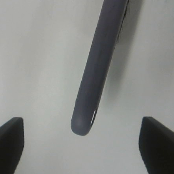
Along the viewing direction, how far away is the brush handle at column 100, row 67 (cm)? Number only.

22.3

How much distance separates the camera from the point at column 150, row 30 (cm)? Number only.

34.0

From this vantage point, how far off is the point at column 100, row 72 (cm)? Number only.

22.4

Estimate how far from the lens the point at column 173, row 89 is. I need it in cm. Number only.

34.3

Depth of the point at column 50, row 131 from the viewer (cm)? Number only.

36.8

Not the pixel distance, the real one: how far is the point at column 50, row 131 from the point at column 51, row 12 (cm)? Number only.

21.8

